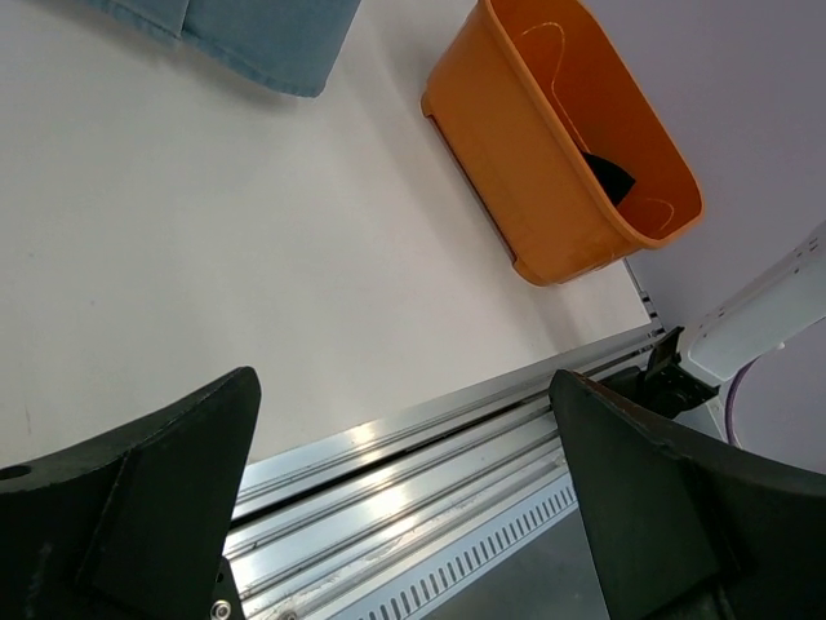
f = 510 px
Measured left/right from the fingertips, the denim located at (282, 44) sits 11.4 cm to the left.
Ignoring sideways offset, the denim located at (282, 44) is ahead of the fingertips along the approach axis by 36.8 cm.
